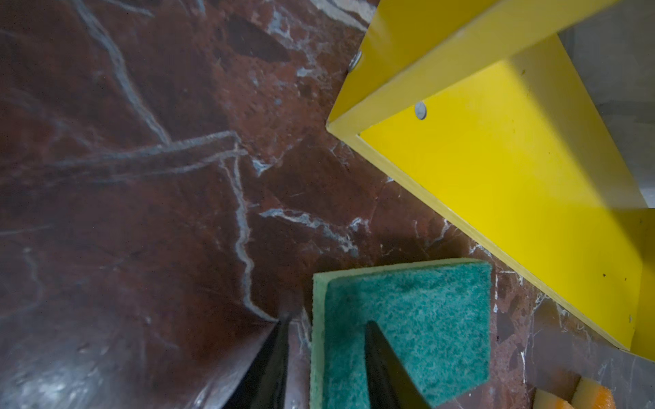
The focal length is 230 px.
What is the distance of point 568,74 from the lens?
216 mm

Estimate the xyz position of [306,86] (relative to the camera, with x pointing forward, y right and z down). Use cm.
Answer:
(11.2, -1.0, -5.4)

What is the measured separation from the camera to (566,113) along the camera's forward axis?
21.4 cm

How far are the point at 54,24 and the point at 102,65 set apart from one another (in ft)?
0.05

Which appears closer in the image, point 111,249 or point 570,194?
point 111,249

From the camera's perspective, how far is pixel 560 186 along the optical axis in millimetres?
208

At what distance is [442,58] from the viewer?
0.06 m

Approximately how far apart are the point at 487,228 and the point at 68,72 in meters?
0.22

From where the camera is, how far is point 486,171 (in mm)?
158

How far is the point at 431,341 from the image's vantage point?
4.87 inches

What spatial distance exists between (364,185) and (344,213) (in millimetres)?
19

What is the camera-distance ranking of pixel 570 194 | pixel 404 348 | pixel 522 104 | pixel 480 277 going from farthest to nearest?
pixel 570 194
pixel 522 104
pixel 480 277
pixel 404 348

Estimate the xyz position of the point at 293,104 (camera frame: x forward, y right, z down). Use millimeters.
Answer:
(109, -16, -44)

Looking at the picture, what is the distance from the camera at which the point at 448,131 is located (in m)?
0.14

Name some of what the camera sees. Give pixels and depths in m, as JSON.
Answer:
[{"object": "green-topped rectangular sponge", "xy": [432, 307], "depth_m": 0.124}, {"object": "yellow-sided shelf", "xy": [513, 169], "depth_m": 0.172}, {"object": "red-brown veined floor", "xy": [142, 230], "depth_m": 0.083}]

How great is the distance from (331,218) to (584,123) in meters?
0.30

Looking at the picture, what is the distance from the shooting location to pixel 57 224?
73 millimetres
